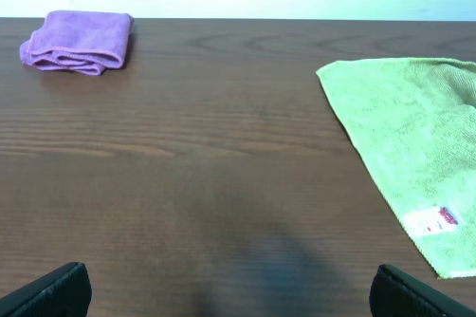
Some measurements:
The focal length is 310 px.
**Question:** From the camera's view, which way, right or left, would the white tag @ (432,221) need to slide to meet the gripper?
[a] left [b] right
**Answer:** a

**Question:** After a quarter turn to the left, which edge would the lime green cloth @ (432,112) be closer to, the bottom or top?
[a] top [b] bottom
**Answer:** a

